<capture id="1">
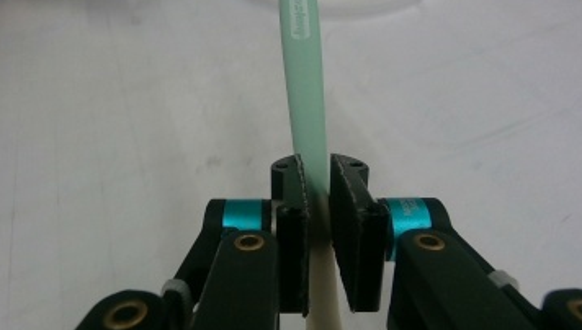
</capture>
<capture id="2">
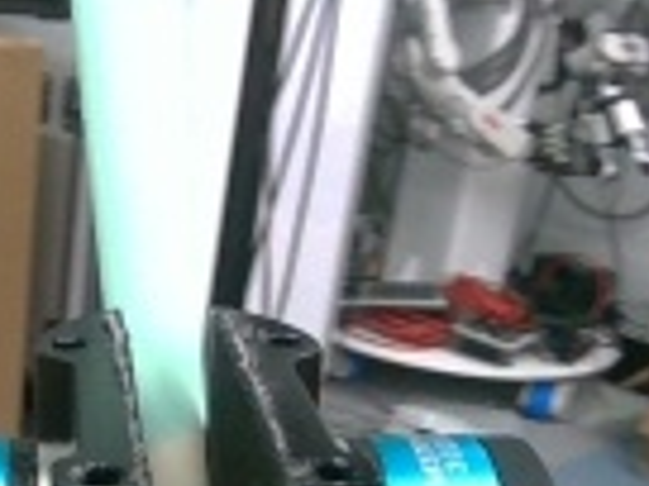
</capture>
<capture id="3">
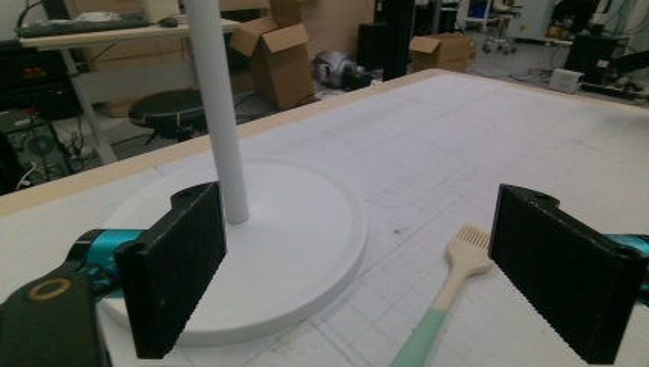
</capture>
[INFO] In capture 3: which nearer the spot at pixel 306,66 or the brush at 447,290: the brush at 447,290
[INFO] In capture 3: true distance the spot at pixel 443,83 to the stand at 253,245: 53.9 cm
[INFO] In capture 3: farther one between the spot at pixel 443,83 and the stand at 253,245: the spot at pixel 443,83
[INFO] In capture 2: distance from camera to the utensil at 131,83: 11.2 cm
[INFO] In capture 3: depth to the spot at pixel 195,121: 113.2 cm
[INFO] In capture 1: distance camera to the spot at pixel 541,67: 25.3 cm
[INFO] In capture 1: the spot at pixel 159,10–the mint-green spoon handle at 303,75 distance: 26.8 cm
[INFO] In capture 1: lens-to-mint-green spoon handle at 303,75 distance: 10.9 cm
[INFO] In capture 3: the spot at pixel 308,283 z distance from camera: 21.3 cm
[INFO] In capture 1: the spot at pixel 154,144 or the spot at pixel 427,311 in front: the spot at pixel 427,311
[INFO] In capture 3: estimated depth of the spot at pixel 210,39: 19.6 cm
